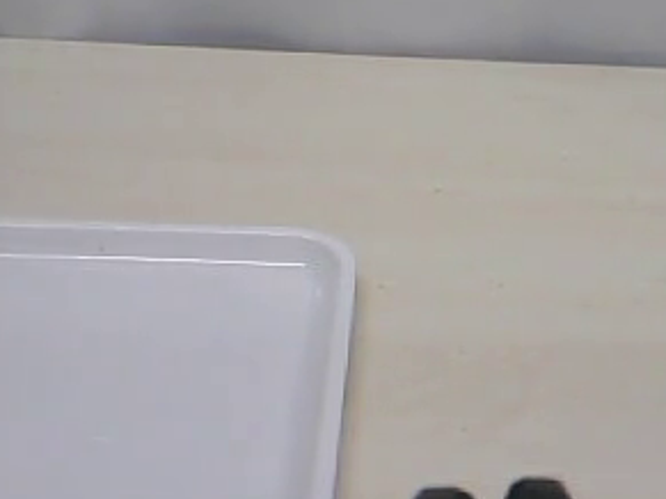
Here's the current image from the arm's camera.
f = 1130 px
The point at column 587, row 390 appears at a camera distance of 43.4 centimetres.
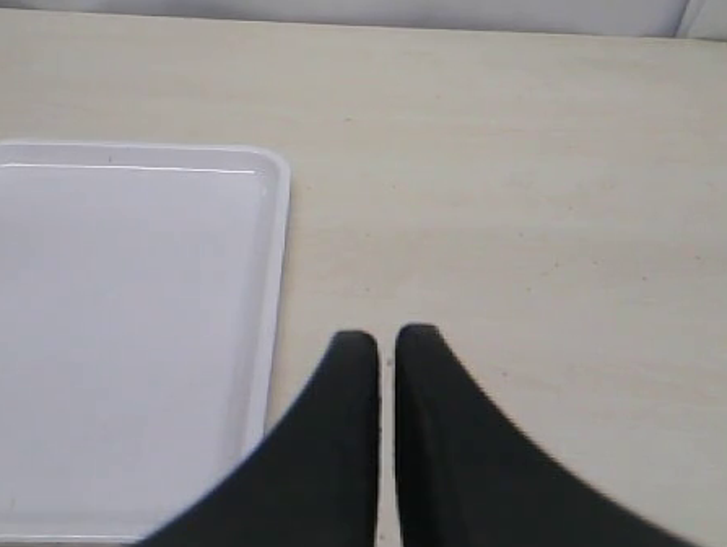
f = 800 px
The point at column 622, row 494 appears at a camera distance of 34.1 centimetres.
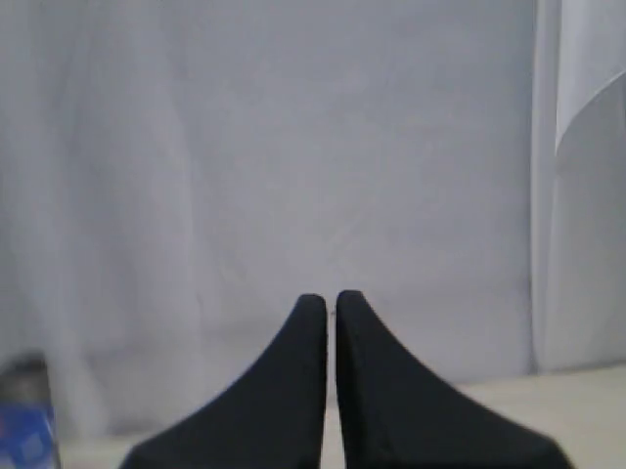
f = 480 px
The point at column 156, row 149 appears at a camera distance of 57.1 centimetres.
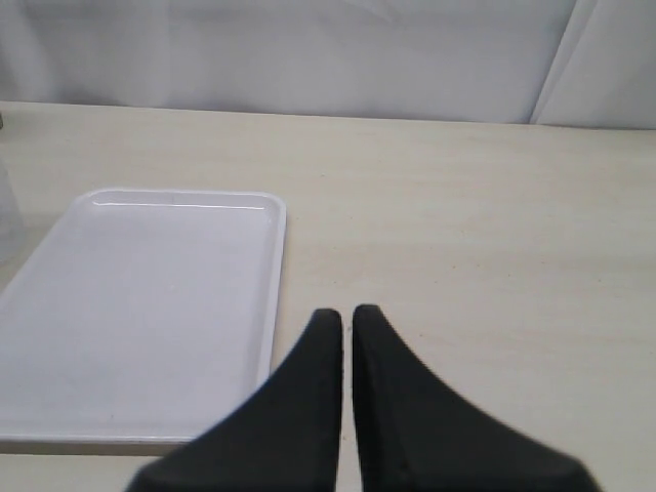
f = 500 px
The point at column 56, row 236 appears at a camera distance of 44.8 centimetres.
